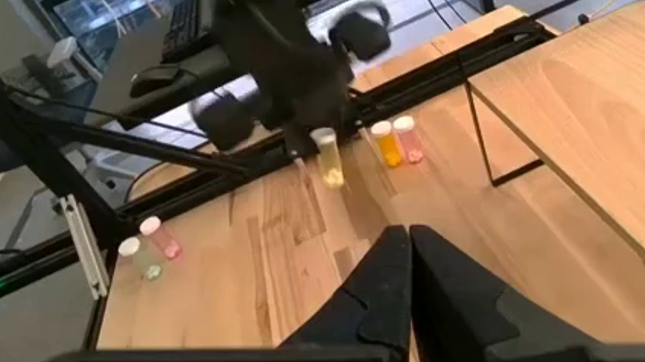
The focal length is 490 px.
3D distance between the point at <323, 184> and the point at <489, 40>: 14 in
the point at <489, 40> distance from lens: 30 in
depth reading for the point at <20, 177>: 136 in
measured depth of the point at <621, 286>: 16 in
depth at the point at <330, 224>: 25 in
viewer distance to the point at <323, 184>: 27 in
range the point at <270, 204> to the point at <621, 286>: 18 in
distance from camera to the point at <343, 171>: 27 in
